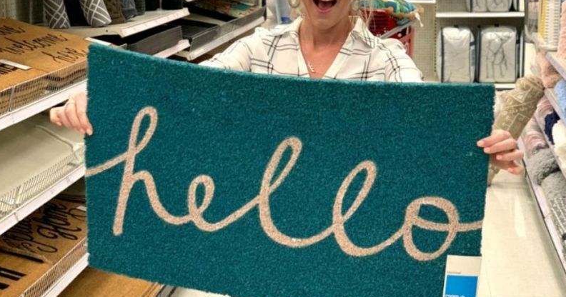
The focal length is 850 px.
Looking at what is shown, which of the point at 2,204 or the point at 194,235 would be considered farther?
the point at 2,204

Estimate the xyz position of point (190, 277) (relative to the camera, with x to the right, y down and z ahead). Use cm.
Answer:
(-16, 22, 148)

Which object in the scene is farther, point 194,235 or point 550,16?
point 550,16

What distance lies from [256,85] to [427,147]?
0.96ft

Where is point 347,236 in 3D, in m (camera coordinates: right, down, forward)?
(0.11, 0.15, 1.41)

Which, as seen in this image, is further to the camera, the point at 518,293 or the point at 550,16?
the point at 550,16

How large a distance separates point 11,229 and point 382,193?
2031mm

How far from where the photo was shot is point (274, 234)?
1.42 meters

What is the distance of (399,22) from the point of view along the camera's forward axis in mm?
5052

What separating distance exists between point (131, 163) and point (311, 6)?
0.62 m

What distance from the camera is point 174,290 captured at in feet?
12.4

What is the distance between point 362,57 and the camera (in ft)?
6.23

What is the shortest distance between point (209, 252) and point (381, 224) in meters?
0.30

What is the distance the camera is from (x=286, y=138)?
4.56 ft

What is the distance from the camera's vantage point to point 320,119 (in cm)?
137

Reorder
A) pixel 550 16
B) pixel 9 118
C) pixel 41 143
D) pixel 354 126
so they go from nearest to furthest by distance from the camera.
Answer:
pixel 354 126, pixel 9 118, pixel 41 143, pixel 550 16

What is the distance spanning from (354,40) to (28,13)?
215cm

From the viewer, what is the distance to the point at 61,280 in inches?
111

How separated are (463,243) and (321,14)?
0.69 meters

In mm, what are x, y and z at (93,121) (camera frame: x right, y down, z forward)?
(-327, -46, 1466)

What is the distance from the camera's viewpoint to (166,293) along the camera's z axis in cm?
360

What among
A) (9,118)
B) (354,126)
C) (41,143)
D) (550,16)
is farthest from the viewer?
(550,16)

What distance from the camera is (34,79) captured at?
260 cm
